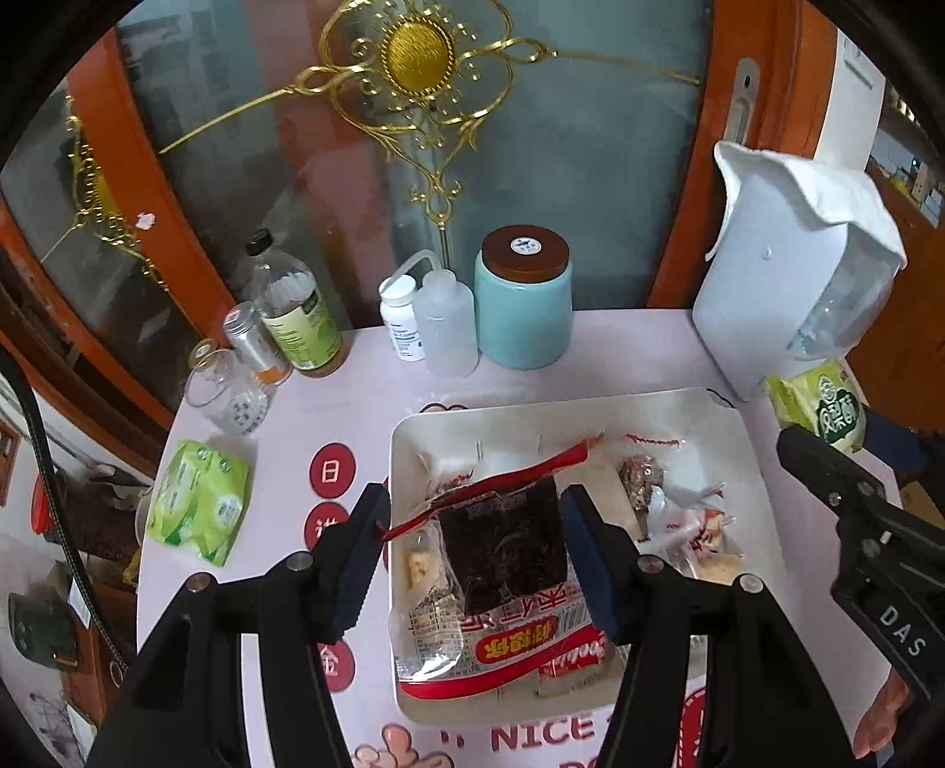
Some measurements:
For a grab at the centre of this view, which way would the grab be too far relative to the green tissue pack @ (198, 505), left or right?
Answer:
right
In the camera image, the teal canister is absent from which side of the green tissue pack: left or right?
Answer:
left
If the photo is trimmed a little at a time from the bottom, which of the green tissue pack or the small white bottle @ (398, 292) gets cut off first?
Answer:
the green tissue pack
